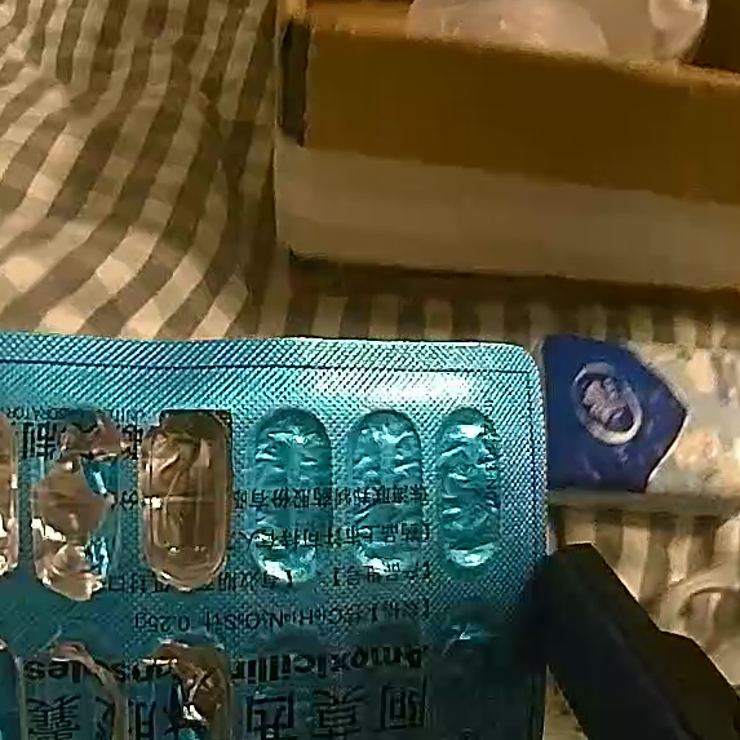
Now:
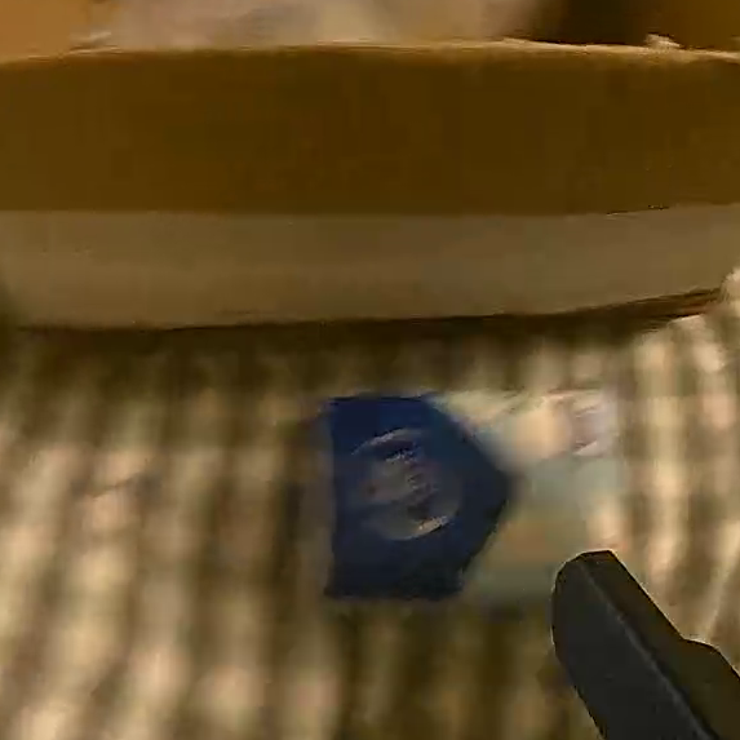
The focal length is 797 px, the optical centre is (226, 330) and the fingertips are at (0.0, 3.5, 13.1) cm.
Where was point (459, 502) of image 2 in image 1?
[644, 418]
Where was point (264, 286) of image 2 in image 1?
[492, 238]
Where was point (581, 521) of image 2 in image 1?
[726, 447]
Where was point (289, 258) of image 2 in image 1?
[516, 217]
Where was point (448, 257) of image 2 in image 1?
[628, 230]
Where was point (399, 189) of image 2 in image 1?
[617, 168]
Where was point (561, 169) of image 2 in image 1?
[726, 168]
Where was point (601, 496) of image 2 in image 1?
[739, 430]
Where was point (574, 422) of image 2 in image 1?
[721, 371]
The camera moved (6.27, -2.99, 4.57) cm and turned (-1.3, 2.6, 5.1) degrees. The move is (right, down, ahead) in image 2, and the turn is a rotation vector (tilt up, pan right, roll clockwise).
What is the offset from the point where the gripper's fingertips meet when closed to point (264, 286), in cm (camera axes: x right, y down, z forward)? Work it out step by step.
Same point in image 1: (492, 238)
Lens distortion: too large to triangulate
Depth by eye ≈ 19.1 cm
Right of the camera = (x − centre x) × depth ÷ focal length = (264 − 226) × 19.1 ÷ 797 = 0.9 cm
Down from the camera = (y − centre y) × depth ÷ focal length = (286 − 330) × 19.1 ÷ 797 = -1.1 cm
From the fingertips = (right, down, depth) − fingertips = (0.9, -1.1, 19.1) − (0.0, 3.5, 13.1) = (0.9, -4.6, 6.0) cm
If I closed now, would that point be between the fingertips? no
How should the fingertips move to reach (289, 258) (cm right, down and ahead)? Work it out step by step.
Same point in image 1: (516, 217)
Lens distortion: too large to triangulate
Depth by eye ≈ 18.2 cm
Right of the camera = (x − centre x) × depth ÷ focal length = (289 − 226) × 18.2 ÷ 797 = 1.4 cm
Down from the camera = (y − centre y) × depth ÷ focal length = (258 − 330) × 18.2 ÷ 797 = -1.6 cm
From the fingertips = (right, down, depth) − fingertips = (1.4, -1.6, 18.2) − (0.0, 3.5, 13.1) = (1.4, -5.1, 5.1) cm
If I closed now, would that point be between the fingertips? no
